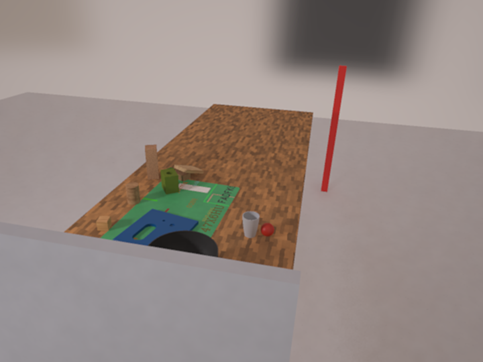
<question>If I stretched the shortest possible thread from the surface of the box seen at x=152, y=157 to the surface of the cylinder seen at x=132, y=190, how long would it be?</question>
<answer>Approx. 15.0 cm.</answer>
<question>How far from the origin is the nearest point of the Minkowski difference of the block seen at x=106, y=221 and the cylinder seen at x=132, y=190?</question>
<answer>Approx. 12.3 cm.</answer>
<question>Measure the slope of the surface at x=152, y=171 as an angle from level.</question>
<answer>Approx. 90°.</answer>
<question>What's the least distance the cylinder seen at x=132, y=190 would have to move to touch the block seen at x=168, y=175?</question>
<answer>Approx. 9.1 cm.</answer>
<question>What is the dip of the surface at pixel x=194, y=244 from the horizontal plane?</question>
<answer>Approx. 77°.</answer>
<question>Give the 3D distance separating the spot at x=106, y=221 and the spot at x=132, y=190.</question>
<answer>Approx. 15.7 cm.</answer>
